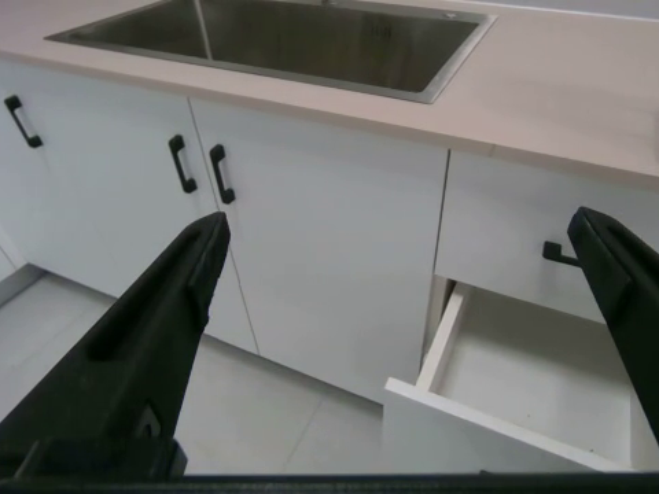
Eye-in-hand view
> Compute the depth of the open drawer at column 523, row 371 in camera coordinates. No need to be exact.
0.69 m
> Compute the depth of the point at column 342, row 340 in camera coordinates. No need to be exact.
0.83 m
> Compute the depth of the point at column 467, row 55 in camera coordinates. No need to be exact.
0.66 m
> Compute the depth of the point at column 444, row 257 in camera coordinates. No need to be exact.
0.60 m
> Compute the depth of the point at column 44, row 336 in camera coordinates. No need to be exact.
1.19 m
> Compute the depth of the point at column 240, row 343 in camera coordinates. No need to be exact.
1.01 m
